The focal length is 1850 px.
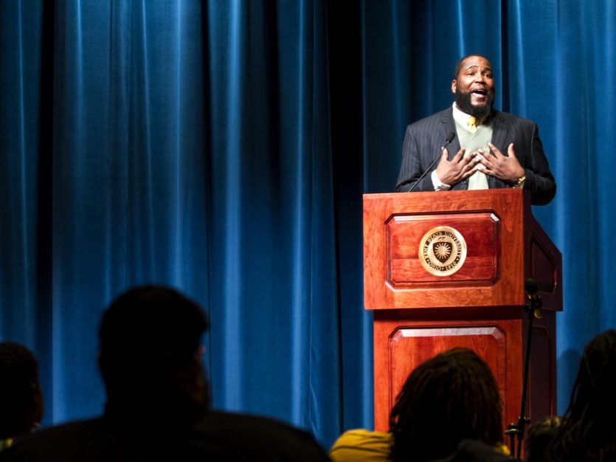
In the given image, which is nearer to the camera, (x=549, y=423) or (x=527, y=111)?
(x=549, y=423)

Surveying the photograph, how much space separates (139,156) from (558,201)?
2707 mm

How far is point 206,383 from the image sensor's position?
260 cm

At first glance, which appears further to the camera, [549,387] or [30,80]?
[30,80]

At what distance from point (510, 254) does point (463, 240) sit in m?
0.18

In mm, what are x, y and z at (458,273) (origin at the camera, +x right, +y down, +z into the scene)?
(527, 149, 6479)

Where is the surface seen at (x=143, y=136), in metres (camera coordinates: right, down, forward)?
(-1.04, -0.59, 11.70)

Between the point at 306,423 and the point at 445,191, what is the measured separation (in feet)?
14.9

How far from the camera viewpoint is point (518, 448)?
19.7 ft

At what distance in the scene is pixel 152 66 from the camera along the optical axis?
1182cm

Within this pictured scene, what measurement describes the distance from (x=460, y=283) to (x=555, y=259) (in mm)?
1433

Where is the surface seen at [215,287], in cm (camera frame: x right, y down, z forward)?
(-57, 35, 1139)

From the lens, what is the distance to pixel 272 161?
11.4 meters

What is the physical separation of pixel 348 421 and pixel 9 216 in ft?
8.32

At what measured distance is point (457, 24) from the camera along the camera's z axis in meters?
11.2

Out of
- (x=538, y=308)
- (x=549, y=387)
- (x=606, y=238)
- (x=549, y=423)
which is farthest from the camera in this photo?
(x=606, y=238)

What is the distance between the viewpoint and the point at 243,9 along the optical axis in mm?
11564

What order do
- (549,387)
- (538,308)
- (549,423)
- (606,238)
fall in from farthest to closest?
(606,238) > (549,387) > (538,308) > (549,423)

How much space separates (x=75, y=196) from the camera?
459 inches

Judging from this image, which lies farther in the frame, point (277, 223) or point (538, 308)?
point (277, 223)

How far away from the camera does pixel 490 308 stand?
6.49 metres

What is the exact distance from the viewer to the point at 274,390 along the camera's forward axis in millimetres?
11126

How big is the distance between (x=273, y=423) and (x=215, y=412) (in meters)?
0.08
